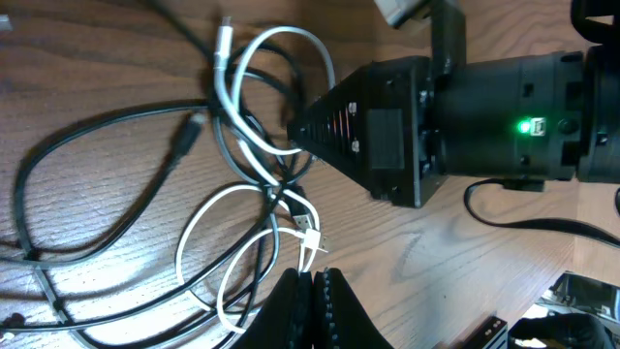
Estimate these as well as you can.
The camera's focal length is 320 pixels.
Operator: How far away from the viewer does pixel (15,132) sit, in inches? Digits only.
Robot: 5.8
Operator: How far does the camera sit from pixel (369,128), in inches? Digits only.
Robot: 5.8
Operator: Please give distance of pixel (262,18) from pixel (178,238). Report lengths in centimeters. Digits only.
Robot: 15.4
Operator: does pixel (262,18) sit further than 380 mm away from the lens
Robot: No
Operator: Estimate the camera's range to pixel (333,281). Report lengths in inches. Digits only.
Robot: 3.2
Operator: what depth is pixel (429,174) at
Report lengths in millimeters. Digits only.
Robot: 145
